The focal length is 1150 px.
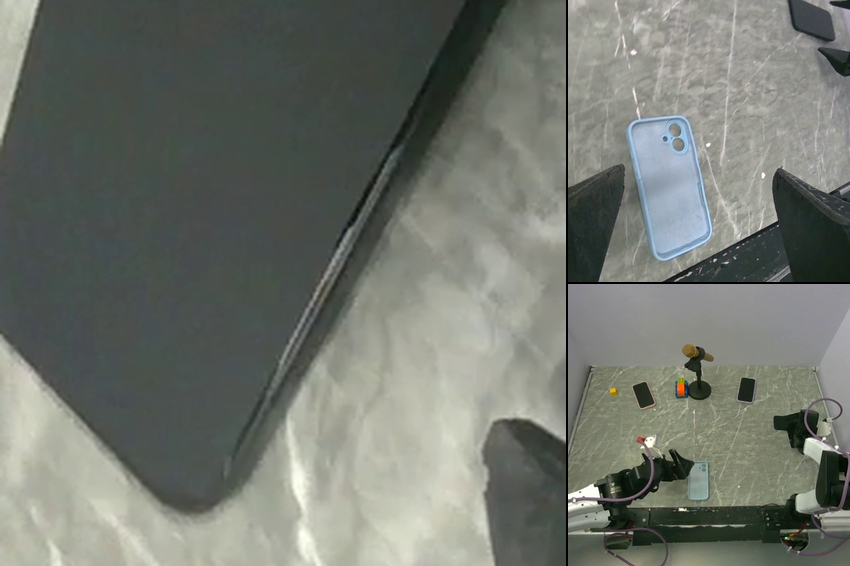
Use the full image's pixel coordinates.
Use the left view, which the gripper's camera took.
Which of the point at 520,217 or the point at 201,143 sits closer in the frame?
the point at 520,217

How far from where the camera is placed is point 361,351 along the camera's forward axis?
177 millimetres

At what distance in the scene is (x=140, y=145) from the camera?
0.619 ft

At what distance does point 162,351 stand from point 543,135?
0.08m

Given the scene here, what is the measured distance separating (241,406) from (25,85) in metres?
0.07

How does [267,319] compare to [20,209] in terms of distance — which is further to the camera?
[20,209]

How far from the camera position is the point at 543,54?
5.80 inches

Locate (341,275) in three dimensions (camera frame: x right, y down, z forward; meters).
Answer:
(0.008, -0.001, 0.174)

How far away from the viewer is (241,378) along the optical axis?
190 mm

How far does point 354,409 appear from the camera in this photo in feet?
0.59

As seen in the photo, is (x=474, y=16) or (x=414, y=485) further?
(x=414, y=485)

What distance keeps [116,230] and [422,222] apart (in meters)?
0.06

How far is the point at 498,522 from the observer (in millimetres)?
145

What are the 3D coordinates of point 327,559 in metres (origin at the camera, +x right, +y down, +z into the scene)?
(0.007, 0.047, 0.193)

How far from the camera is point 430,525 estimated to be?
0.18 m

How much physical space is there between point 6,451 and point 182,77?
4.09 inches

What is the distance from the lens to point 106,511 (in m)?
0.23

